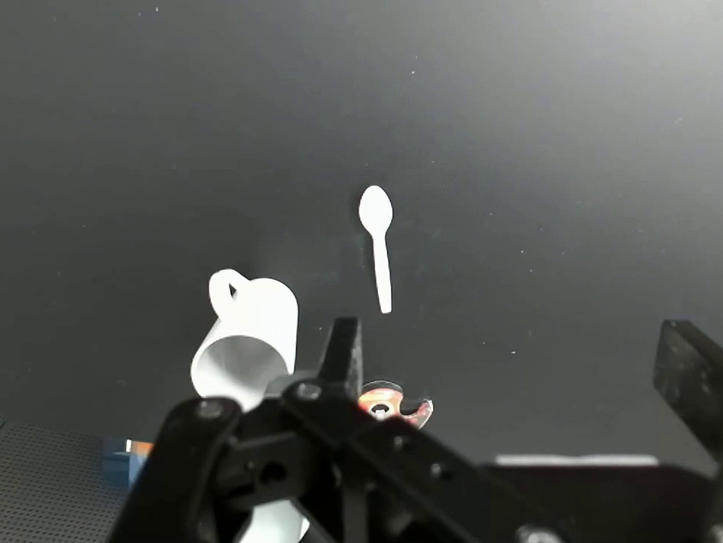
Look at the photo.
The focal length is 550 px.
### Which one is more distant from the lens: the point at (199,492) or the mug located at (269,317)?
mug located at (269,317)

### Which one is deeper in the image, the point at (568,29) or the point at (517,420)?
point at (517,420)

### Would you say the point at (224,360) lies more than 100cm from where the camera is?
No.

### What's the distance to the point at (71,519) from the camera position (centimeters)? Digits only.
98.7

